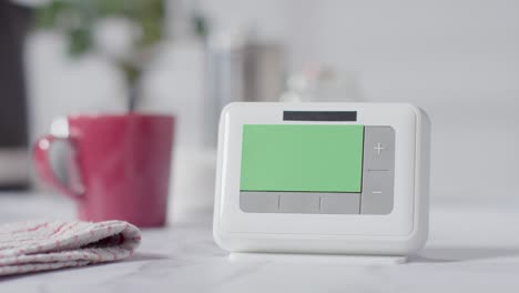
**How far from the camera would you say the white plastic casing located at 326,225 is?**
0.712 m

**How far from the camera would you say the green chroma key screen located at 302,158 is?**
0.739 m

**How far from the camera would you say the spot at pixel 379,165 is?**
0.724 m

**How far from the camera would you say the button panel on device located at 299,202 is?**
0.722 m

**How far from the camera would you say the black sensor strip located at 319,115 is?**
0.743 m

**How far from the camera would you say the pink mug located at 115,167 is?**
0.880 m

